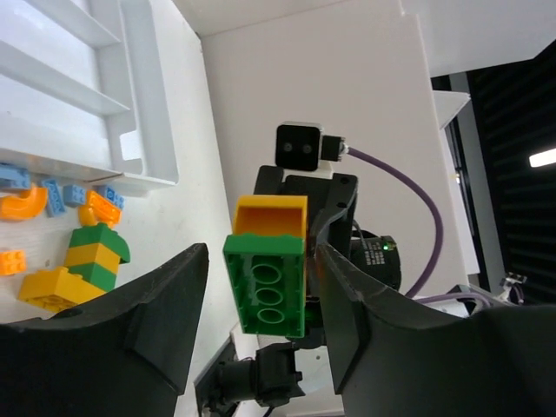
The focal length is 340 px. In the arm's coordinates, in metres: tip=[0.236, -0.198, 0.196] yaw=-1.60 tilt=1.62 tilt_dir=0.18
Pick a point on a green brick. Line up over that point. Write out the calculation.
Green brick: pixel (265, 264)
Where the gripper would land: (266, 250)
Offset right in the picture ≈ -0.004 m
Offset up in the picture ≈ -0.012 m
Picture right, in the arm's axes = (cos(yaw), sin(yaw)) = (cos(-1.60), sin(-1.60)) = (-0.029, -1.000)
Picture up, in the arm's axes = (-sin(yaw), cos(yaw)) = (1.000, -0.029)
Move = offset right · picture right + offset up · picture up = -0.004 · (-0.029, -1.000) + (-0.012) · (1.000, -0.029) = (-0.012, 0.004) m
Target = tip + move = (0.236, -0.198) + (-0.012, 0.004) = (0.224, -0.194) m
Distance to move = √((-0.012)² + 0.004²) = 0.013 m
Lined up already (within 0.02 m)? 0.013 < 0.02, so yes
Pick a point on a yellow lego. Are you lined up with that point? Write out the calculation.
Yellow lego: pixel (261, 215)
Where the gripper would land: (266, 250)
Offset right in the picture ≈ -0.009 m
Offset up in the picture ≈ 0.014 m
Picture right, in the arm's axes = (cos(yaw), sin(yaw)) = (cos(-1.60), sin(-1.60)) = (-0.029, -1.000)
Picture up, in the arm's axes = (-sin(yaw), cos(yaw)) = (1.000, -0.029)
Move = offset right · picture right + offset up · picture up = -0.009 · (-0.029, -1.000) + 0.014 · (1.000, -0.029) = (0.014, 0.009) m
Target = tip + move = (0.236, -0.198) + (0.014, 0.009) = (0.250, -0.189) m
Distance to move = √(0.014² + 0.009²) = 0.017 m
Lined up (within 0.02 m)? 0.017 < 0.02, so yes
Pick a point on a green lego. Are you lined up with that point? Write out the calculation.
Green lego: pixel (99, 234)
Where the gripper would land: (266, 250)
Offset right in the picture ≈ 0.055 m, ignoring height (the point only appears left of the landing spot because of the viewpoint)
Offset up in the picture ≈ 0.118 m
Picture right, in the arm's axes = (cos(yaw), sin(yaw)) = (cos(-1.60), sin(-1.60)) = (-0.029, -1.000)
Picture up, in the arm's axes = (-sin(yaw), cos(yaw)) = (1.000, -0.029)
Move = offset right · picture right + offset up · picture up = 0.055 · (-0.029, -1.000) + 0.118 · (1.000, -0.029) = (0.116, -0.058) m
Target = tip + move = (0.236, -0.198) + (0.116, -0.058) = (0.352, -0.256) m
Distance to move = √(0.116² + (-0.058)²) = 0.130 m
Lined up (within 0.02 m)? 0.130 ≥ 0.02, so no
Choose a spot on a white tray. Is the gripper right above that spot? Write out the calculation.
White tray: pixel (83, 109)
Where the gripper would land: (266, 250)
Offset right in the picture ≈ -0.024 m
Offset up in the picture ≈ 0.229 m
Picture right, in the arm's axes = (cos(yaw), sin(yaw)) = (cos(-1.60), sin(-1.60)) = (-0.029, -1.000)
Picture up, in the arm's axes = (-sin(yaw), cos(yaw)) = (1.000, -0.029)
Move = offset right · picture right + offset up · picture up = -0.024 · (-0.029, -1.000) + 0.229 · (1.000, -0.029) = (0.230, 0.017) m
Target = tip + move = (0.236, -0.198) + (0.230, 0.017) = (0.466, -0.181) m
Distance to move = √(0.230² + 0.017²) = 0.231 m
Lined up (within 0.02 m)? 0.231 ≥ 0.02, so no
